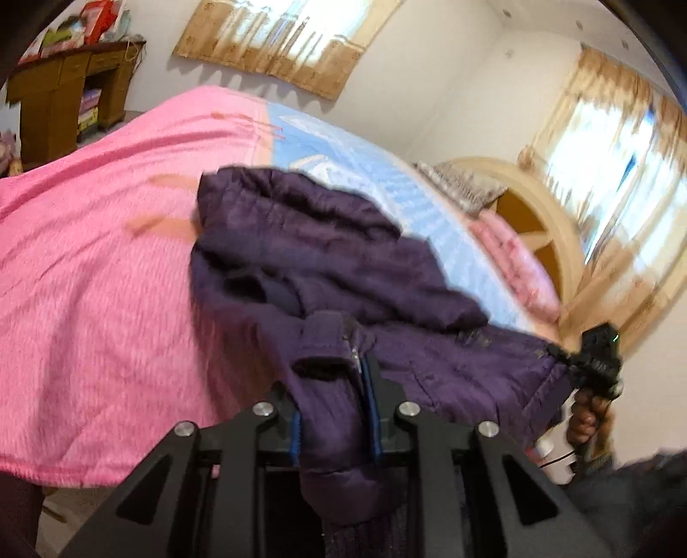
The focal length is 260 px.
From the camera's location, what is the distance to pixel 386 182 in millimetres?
948

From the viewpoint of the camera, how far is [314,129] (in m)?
1.04

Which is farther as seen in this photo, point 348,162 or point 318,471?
point 348,162

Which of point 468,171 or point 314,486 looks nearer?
point 314,486

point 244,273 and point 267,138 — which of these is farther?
point 267,138

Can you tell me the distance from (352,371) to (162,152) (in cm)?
50.8

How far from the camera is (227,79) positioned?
4.800 feet

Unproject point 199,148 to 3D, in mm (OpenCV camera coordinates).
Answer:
(-284, -299, 433)

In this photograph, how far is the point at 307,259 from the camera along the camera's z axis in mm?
225

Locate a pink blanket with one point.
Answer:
[77, 258]

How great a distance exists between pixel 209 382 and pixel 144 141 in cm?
45.9

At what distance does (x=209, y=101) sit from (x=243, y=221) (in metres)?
0.85

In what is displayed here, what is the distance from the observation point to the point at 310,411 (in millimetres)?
80

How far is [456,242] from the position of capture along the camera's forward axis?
91.1 centimetres

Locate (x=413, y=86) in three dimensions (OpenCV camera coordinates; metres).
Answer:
(0.732, -1.975, 1.868)

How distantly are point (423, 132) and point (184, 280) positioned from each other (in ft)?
8.83

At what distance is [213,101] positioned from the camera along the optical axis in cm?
70.7

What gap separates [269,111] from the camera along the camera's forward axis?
0.93 metres
